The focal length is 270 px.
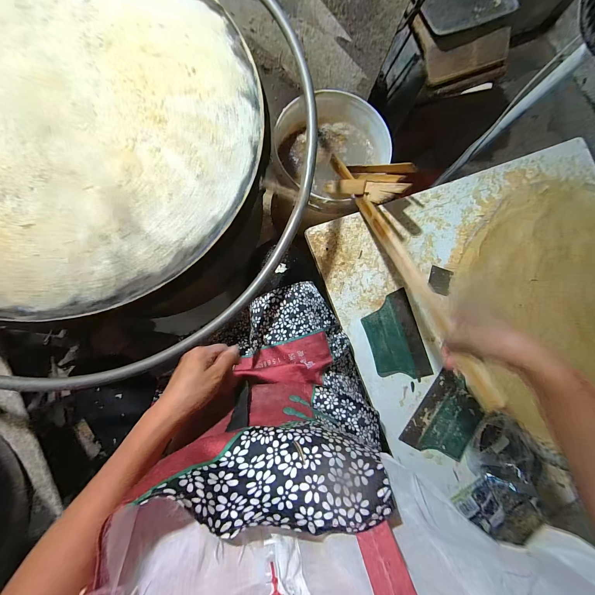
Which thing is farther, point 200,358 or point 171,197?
point 171,197

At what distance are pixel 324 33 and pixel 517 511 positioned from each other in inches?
46.25

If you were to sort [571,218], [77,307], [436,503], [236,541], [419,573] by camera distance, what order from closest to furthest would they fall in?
[419,573], [236,541], [436,503], [77,307], [571,218]

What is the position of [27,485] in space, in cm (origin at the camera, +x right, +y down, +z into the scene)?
(-52.9, 36.9, 53.8)

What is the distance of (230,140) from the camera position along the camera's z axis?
1.459 feet

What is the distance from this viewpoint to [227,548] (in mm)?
199

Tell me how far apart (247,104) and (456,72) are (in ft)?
2.92

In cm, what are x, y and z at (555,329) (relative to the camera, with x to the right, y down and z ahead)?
(59.5, 7.3, 63.3)

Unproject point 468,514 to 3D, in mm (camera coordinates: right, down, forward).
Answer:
(348, 440, 557)

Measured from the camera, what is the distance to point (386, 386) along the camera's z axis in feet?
1.95

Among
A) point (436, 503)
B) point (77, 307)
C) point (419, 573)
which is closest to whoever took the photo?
point (419, 573)

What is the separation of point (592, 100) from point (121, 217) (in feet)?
7.93

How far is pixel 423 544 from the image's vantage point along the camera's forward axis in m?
0.19

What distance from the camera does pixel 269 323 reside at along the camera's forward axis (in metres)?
0.51

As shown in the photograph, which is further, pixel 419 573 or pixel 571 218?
pixel 571 218

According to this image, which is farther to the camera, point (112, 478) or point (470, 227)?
point (470, 227)

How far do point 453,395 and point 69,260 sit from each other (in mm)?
749

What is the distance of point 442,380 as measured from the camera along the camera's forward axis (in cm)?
60.3

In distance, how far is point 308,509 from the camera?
0.20m

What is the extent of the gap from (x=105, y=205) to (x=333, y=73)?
0.72 meters

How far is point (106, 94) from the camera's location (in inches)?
16.94

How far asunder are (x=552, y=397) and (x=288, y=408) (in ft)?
1.00

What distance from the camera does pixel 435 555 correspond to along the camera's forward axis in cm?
17.9
